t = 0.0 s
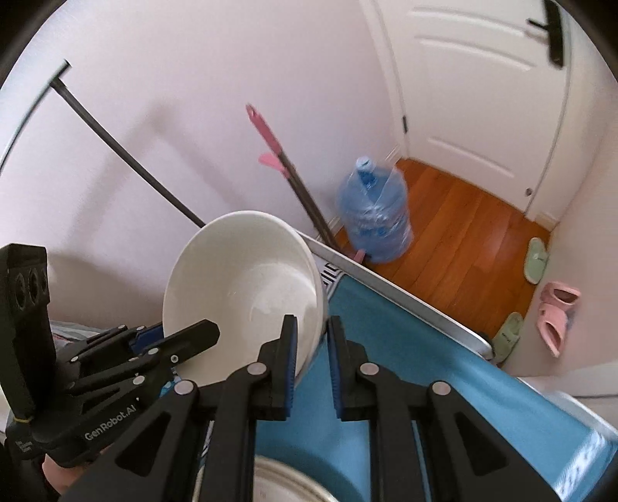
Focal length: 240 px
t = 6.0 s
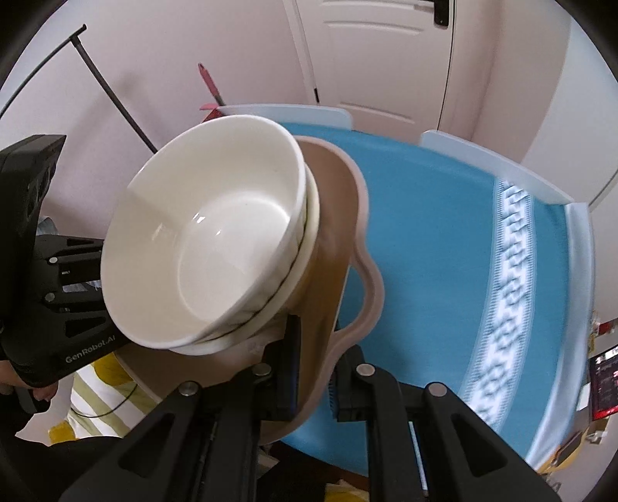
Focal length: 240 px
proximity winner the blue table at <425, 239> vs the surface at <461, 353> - the surface at <461, 353>
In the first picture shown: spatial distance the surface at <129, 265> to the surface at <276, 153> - 45.5 centimeters
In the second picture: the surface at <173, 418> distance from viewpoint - 5.5 centimeters
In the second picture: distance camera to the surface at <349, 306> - 19.7 centimeters
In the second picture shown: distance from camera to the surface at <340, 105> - 107.7 centimeters
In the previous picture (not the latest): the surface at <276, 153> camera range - 37.8 centimeters
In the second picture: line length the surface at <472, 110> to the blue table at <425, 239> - 103.9 centimeters
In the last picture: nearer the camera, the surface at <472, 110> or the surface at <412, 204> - the surface at <412, 204>
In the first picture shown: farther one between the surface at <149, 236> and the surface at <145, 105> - the surface at <149, 236>
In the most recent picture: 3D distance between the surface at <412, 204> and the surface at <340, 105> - 117.1 centimeters
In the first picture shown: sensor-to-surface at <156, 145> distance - 38.9 centimeters
